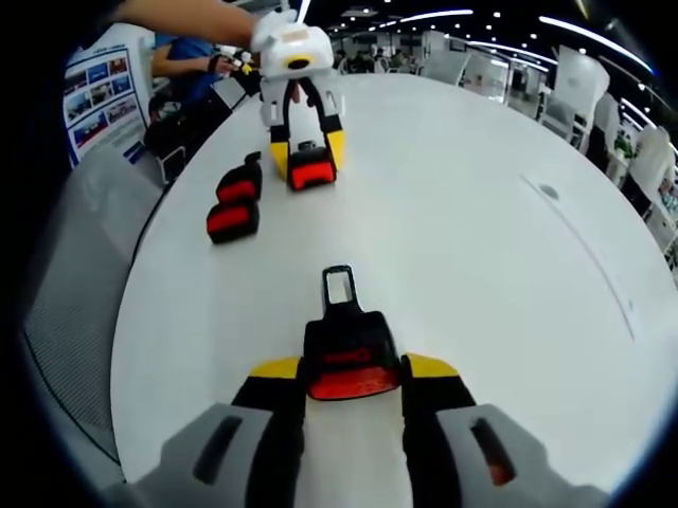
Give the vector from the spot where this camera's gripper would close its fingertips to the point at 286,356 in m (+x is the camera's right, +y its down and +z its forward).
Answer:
(-0.044, 0.001, 0.006)

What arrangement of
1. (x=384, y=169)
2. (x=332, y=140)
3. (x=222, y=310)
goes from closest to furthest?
(x=222, y=310) < (x=332, y=140) < (x=384, y=169)

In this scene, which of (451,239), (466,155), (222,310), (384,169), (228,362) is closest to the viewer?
(228,362)

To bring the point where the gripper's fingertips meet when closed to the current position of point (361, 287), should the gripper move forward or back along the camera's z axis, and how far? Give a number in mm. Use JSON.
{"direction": "forward", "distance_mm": 34}

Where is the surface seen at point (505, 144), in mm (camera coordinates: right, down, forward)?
(321, -234, 325)

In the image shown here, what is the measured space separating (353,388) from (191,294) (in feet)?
0.54

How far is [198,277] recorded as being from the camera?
0.18 meters

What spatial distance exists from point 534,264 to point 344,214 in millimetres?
191

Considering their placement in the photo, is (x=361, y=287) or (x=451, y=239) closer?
(x=361, y=287)

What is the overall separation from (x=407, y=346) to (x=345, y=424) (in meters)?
0.06

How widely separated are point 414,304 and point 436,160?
0.723ft

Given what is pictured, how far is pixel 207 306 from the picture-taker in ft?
0.52

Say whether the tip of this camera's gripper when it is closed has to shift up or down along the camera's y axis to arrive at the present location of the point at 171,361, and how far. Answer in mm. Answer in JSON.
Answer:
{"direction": "down", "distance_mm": 22}

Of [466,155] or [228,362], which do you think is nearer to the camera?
[228,362]

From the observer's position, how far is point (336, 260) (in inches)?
6.93

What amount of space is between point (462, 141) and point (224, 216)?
38.4cm

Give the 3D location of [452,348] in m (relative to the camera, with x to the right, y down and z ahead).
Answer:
(0.068, 0.058, 0.125)

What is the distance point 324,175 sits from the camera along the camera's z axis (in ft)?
0.73

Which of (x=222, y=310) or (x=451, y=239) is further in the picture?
(x=451, y=239)

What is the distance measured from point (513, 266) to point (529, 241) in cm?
4.8

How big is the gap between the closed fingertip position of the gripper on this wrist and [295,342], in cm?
4.1

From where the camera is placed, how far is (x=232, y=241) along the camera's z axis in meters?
0.20

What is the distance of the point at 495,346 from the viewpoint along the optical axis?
12.0cm

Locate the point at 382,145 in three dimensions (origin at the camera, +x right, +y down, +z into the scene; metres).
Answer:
(0.053, -0.171, 0.303)

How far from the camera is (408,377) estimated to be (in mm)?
84

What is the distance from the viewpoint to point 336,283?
0.16 m

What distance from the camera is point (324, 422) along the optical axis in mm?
104
